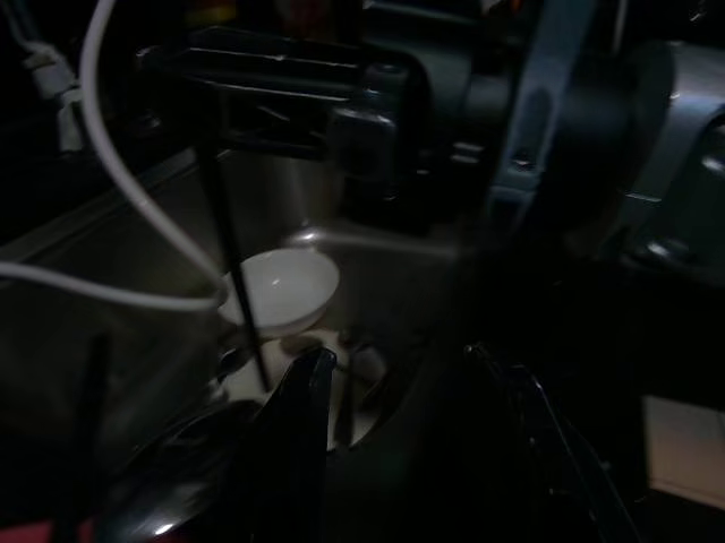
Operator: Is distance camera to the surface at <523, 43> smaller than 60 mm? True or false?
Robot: False.
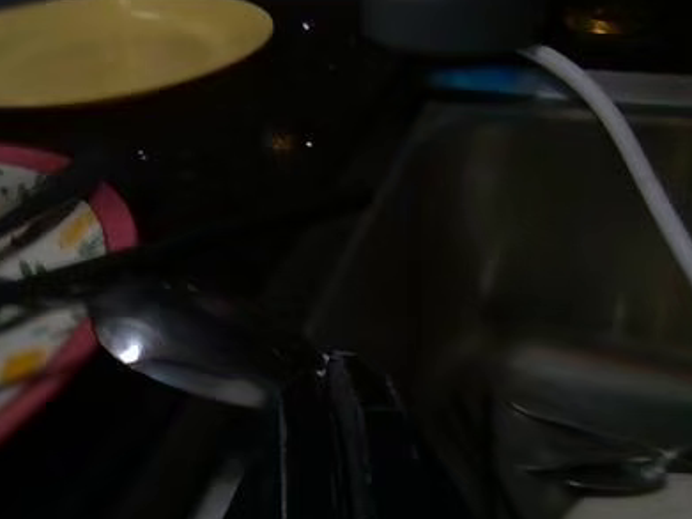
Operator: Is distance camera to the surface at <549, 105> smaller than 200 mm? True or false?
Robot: False.
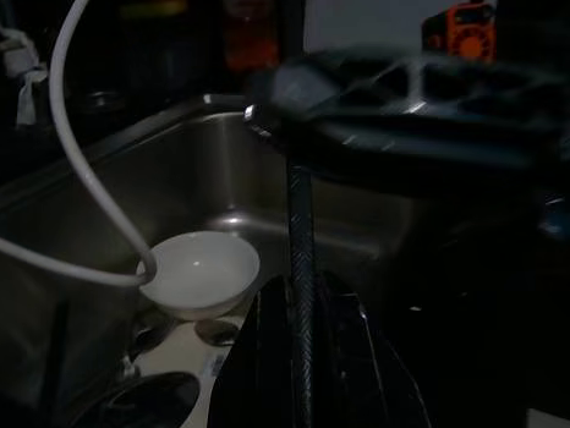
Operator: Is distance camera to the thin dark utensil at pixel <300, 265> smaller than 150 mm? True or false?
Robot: True.
